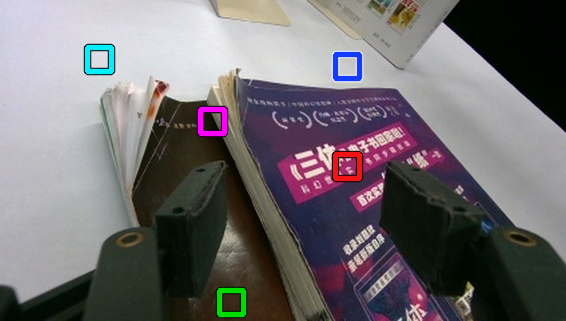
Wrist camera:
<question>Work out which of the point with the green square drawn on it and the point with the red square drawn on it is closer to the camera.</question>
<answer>The point with the green square drawn on it</answer>
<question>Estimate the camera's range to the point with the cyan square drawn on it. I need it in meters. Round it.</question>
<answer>0.18 m</answer>
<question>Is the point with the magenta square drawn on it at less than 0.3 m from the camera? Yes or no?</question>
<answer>Yes</answer>
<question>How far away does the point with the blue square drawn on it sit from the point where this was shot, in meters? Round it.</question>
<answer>0.30 m</answer>
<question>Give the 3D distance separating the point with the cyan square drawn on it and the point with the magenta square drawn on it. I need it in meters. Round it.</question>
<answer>0.08 m</answer>
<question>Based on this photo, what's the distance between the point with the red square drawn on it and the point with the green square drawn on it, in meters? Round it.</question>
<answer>0.10 m</answer>
